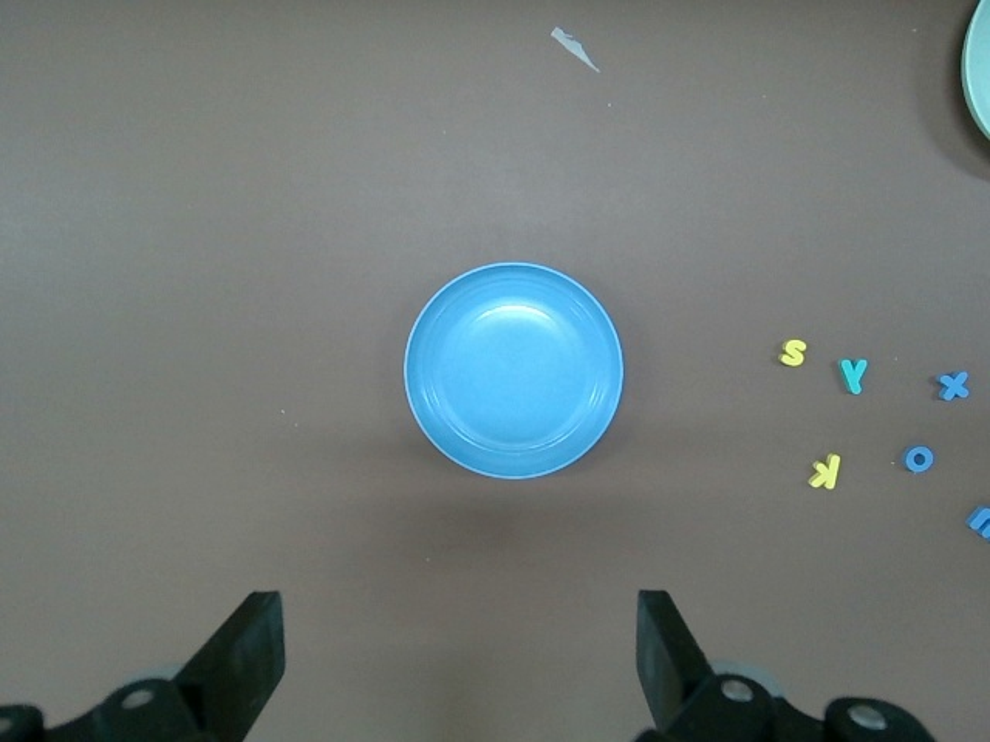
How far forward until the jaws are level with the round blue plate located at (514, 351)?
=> About 0.402m, forward only.
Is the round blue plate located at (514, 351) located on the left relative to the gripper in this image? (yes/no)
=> no
